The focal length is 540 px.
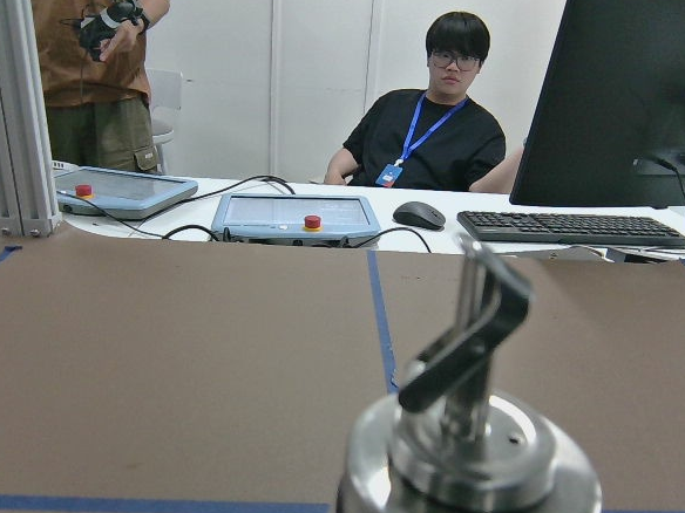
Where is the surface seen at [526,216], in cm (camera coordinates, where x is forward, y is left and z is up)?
(113.6, -38.4, 8.5)

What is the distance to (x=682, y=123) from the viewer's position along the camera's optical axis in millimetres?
766

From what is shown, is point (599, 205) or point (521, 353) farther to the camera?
point (599, 205)

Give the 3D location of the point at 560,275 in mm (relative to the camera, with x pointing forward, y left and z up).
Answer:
(635, -255, -23)

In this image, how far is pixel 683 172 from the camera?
809mm

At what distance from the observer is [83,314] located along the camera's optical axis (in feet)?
1.57

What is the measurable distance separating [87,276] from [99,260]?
41 mm

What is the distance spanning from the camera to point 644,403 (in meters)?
0.41

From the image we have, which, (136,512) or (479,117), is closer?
(136,512)

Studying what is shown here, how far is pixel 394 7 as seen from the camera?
2346mm

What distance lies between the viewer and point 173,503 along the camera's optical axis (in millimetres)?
297

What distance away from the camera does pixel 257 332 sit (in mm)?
471

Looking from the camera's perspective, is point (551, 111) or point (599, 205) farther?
point (599, 205)

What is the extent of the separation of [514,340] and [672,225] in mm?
882

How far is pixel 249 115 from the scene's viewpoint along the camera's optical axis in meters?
2.48

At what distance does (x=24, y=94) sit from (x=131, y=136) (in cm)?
114.6

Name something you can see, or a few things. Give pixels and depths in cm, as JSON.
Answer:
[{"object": "keyboard", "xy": [570, 227], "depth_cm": 107.6}, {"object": "seated person", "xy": [436, 131], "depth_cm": 174.4}]

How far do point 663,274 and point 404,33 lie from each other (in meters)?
2.00
